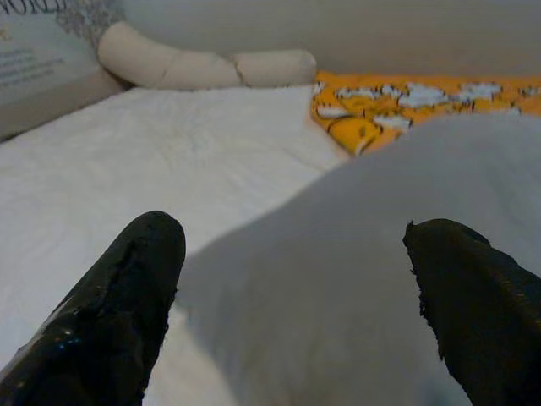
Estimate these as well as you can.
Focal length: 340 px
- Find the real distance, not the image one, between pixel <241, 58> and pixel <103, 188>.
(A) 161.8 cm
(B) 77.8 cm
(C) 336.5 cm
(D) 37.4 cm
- (B)
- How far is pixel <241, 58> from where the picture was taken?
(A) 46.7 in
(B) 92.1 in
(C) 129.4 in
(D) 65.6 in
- (A)
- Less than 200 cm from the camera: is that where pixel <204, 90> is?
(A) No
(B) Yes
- (B)
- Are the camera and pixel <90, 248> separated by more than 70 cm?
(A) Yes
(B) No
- (B)
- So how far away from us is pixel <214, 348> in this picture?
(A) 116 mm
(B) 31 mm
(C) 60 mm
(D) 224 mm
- (D)
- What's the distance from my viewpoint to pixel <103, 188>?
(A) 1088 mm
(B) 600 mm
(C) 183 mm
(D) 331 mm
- (B)
